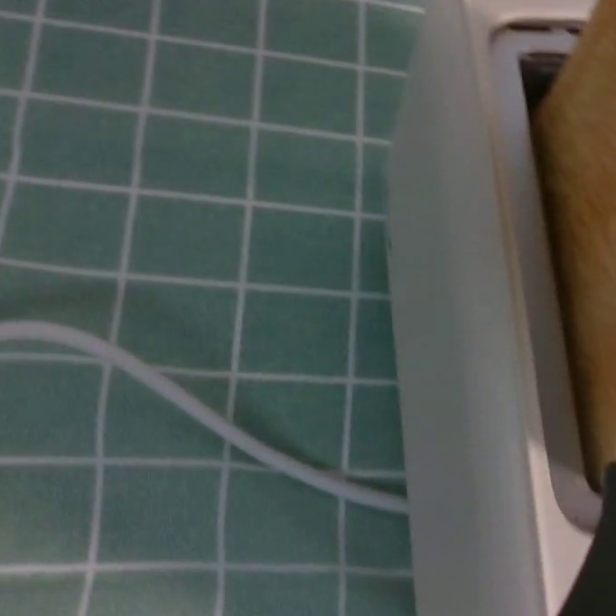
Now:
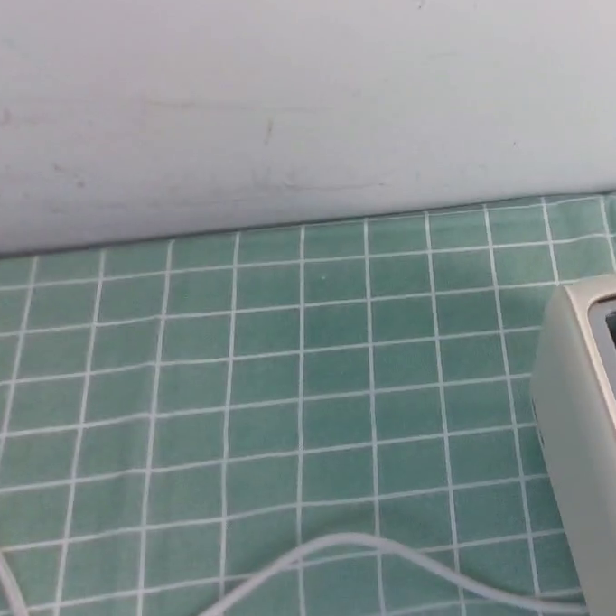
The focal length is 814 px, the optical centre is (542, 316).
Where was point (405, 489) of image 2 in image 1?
[171, 272]
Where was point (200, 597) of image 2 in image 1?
out of view
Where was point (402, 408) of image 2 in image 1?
[187, 147]
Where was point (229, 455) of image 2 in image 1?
out of view
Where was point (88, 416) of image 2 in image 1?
out of view
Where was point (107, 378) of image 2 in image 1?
out of view
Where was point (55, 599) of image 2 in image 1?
out of view
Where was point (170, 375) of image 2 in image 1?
out of view
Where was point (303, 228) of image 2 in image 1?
out of view
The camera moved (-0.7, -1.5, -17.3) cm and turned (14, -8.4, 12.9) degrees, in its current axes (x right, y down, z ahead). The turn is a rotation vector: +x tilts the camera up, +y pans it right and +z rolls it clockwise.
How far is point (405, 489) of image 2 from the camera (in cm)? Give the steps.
Same point in image 1: (171, 272)
Lens distortion: small
Corrected for the turn = (171, 272) rotated by (-14, 8.4, -12.9) degrees = (320, 538)
Shift in x = 320 − 405 = -85 px
Pixels from centre = 320 − 542 = -222 px
Depth = (focal length × move right − pixels from centre × move ahead) / shift = (814 × (-0.7) − (-222) × (-17.3)) / (-85) = (-569.8 − 3840.6) / (-85) = -4410.4 / (-85) = 51.9 cm
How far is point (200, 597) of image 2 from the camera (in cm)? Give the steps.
Same point in image 1: out of view, so can't triangulate
Estimated depth ≈ 47.9 cm
